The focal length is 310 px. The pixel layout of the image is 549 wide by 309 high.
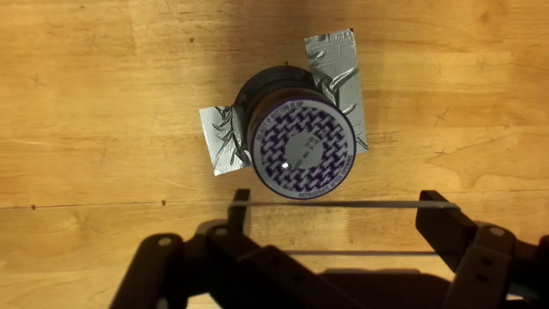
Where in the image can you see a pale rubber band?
(364, 204)

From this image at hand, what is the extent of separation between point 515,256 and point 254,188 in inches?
9.99

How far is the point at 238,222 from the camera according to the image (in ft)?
0.417

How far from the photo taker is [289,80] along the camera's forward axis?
0.288m

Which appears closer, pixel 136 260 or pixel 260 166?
pixel 136 260

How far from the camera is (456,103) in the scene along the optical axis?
32.5 cm

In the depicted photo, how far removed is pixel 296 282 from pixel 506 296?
53mm

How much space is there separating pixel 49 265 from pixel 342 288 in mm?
381

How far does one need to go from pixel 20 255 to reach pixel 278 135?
1.114 feet

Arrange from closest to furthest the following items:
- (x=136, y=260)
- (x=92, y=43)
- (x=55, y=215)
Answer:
(x=136, y=260)
(x=92, y=43)
(x=55, y=215)

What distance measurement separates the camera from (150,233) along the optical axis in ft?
1.122

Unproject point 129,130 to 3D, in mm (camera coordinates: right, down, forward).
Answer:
(-146, -26, 314)

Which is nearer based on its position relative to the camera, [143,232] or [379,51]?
[379,51]

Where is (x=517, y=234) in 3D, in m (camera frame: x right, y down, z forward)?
(0.281, 0.090, 0.366)

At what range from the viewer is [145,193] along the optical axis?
33.1 centimetres

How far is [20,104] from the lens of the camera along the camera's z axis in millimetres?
301

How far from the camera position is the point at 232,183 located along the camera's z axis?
33.4cm

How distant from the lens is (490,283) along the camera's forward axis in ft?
0.269
